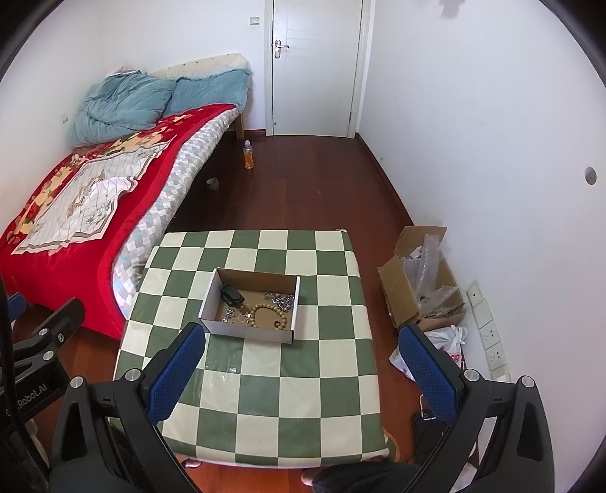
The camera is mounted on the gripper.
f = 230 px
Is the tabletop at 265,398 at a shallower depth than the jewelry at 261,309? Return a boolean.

true

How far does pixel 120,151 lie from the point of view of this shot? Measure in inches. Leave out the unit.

43.1

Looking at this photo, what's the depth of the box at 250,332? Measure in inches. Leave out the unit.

16.5

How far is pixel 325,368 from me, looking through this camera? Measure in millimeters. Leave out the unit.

422

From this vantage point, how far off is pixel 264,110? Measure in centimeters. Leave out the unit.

201.1

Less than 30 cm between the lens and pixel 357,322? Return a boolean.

false

